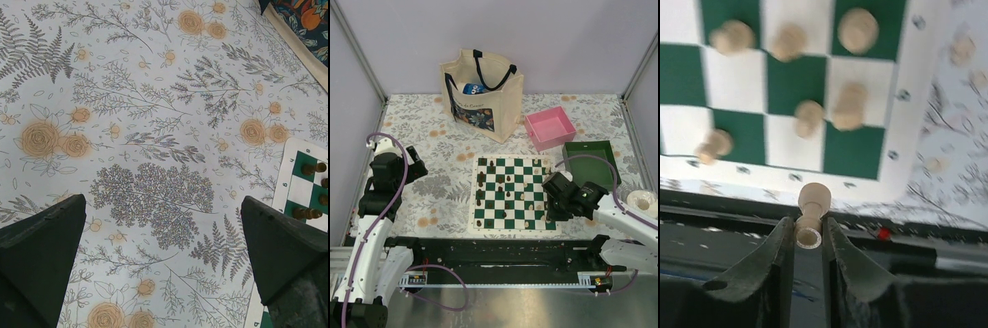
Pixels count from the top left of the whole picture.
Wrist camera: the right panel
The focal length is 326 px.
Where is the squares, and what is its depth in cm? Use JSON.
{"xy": [674, 70], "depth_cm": 19.7}
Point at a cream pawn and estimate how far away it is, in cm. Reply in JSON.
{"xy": [811, 201], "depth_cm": 15.4}
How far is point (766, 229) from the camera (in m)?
0.256
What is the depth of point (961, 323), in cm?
3.1
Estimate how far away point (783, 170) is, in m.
0.222
